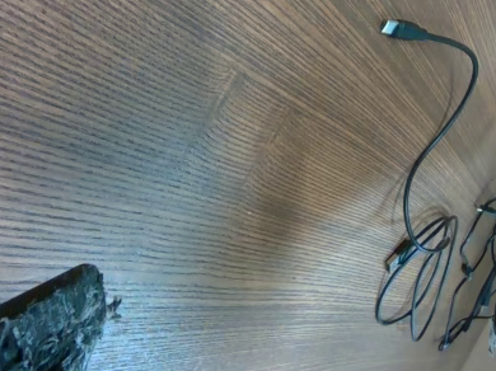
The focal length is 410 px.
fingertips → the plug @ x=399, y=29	16.8 centimetres
